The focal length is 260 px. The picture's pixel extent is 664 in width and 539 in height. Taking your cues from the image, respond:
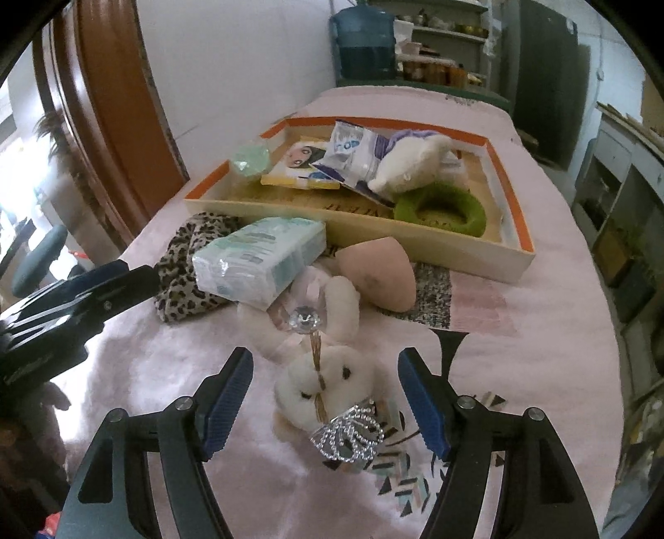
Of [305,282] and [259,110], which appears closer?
[305,282]

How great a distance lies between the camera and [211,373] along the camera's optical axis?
0.449 ft

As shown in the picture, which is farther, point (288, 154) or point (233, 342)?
point (288, 154)

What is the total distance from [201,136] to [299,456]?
0.42 m

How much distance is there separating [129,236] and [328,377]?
0.39 metres

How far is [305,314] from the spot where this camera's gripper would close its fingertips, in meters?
0.02

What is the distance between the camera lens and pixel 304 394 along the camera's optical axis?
99mm

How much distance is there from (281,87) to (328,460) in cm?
70.8

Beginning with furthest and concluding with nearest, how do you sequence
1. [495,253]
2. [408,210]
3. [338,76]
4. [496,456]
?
[338,76] → [408,210] → [495,253] → [496,456]

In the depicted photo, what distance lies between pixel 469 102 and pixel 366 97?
28.5 centimetres

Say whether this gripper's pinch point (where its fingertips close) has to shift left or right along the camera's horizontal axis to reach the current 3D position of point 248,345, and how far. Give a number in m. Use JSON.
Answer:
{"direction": "left", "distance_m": 0.049}

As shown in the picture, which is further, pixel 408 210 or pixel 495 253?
pixel 408 210

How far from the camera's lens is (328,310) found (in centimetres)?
12.9

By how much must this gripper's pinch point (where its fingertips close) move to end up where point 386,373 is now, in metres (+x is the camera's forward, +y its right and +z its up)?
(0.001, 0.030, -0.012)

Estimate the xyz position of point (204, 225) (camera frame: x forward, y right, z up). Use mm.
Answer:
(174, -93, 44)

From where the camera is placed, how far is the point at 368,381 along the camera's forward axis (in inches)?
4.27

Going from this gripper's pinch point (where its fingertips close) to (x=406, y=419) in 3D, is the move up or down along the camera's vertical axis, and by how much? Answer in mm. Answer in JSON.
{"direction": "down", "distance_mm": 33}

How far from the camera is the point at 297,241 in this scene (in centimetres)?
14.4

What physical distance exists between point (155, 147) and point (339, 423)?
36.1 cm

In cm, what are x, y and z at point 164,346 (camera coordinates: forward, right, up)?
(15.0, -11.5, -4.4)

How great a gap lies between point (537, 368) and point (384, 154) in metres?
0.21

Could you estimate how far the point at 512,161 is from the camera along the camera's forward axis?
283 millimetres

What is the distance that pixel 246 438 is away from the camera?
11.2 cm

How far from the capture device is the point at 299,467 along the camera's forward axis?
10.3cm

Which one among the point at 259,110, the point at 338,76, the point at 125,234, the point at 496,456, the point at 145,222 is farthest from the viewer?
the point at 338,76

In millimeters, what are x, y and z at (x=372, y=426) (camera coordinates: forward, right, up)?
(92, 18, -58)

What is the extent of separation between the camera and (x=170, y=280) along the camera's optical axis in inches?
6.68
